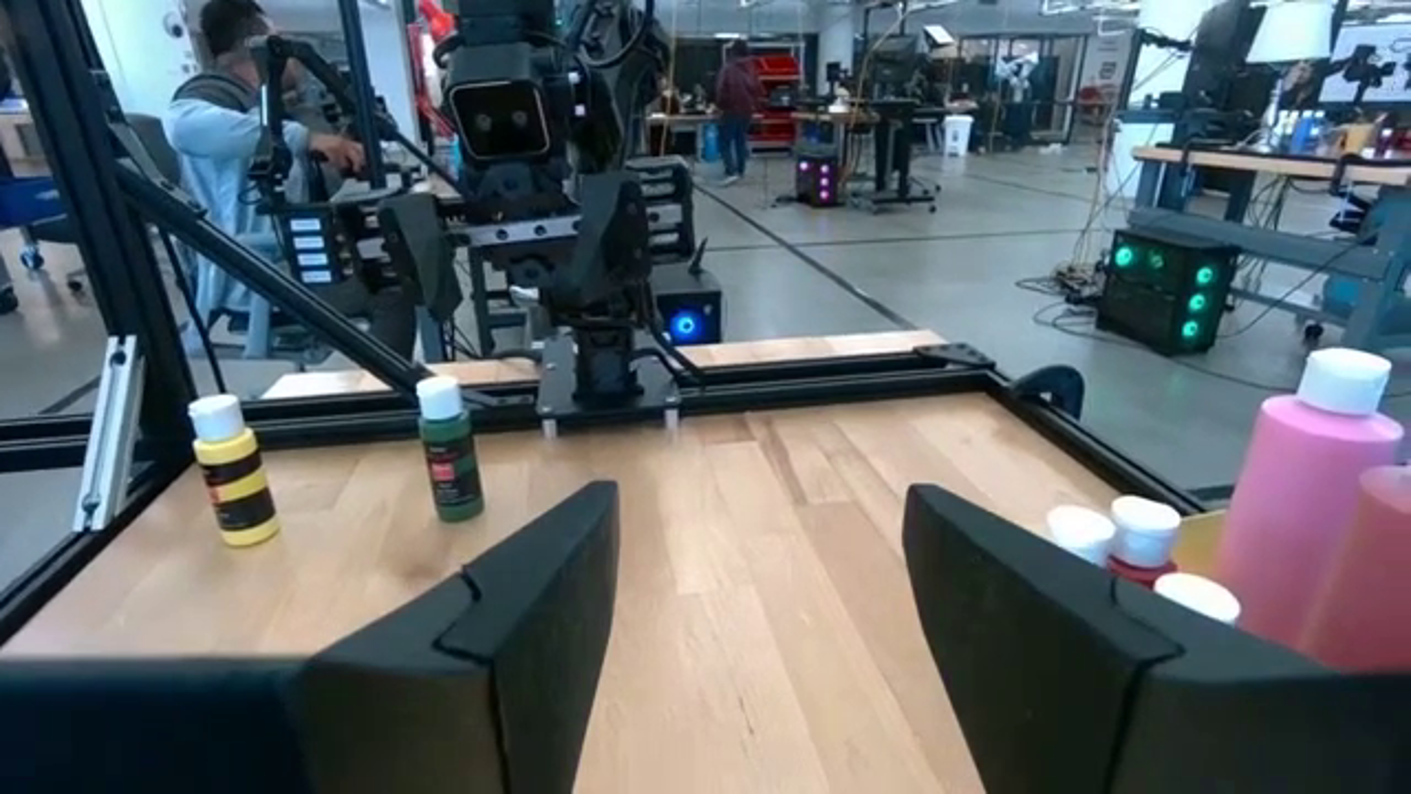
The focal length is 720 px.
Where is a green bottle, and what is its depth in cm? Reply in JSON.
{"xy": [448, 440], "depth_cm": 48.1}
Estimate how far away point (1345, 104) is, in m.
2.763
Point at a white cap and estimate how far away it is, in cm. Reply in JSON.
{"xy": [1345, 373], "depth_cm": 30.9}
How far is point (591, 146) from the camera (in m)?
0.477
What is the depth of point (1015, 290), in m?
4.090
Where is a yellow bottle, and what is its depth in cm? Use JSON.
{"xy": [228, 448], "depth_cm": 45.4}
